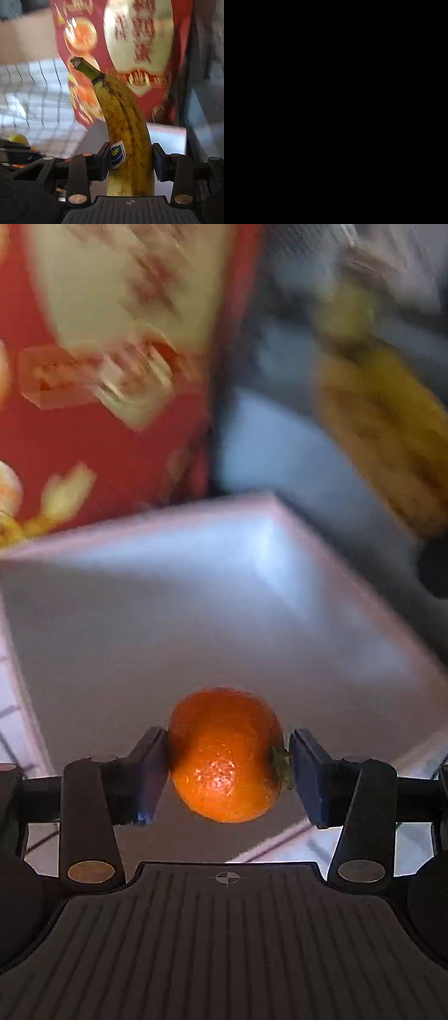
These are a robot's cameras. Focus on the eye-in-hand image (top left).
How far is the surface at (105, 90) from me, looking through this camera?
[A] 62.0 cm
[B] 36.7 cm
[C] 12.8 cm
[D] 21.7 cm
[C] 12.8 cm
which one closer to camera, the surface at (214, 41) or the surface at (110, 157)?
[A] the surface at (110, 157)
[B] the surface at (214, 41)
[A] the surface at (110, 157)
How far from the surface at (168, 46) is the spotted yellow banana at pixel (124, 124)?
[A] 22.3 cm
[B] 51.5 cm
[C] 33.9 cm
[A] 22.3 cm
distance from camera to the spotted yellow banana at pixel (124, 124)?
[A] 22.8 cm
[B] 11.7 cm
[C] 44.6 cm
[B] 11.7 cm
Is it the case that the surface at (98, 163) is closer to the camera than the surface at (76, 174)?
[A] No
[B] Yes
[A] No
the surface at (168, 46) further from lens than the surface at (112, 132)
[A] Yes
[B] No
[A] Yes
